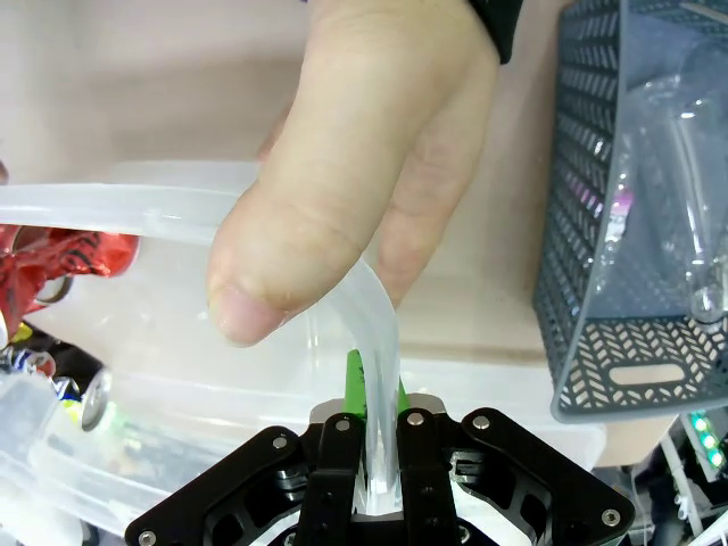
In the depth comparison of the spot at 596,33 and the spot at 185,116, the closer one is the spot at 596,33.
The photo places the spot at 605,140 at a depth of 18 cm.
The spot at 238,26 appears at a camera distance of 26 cm.
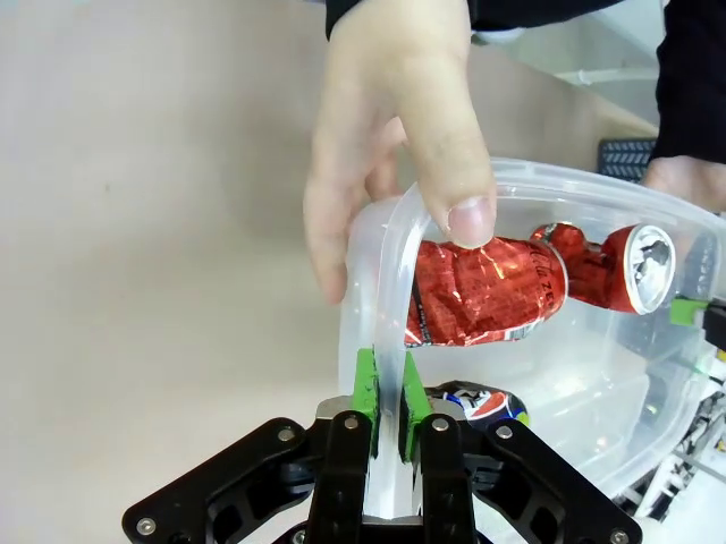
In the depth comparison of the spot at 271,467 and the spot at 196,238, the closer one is the spot at 271,467.
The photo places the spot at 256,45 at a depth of 30 cm.
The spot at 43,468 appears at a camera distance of 30 cm.
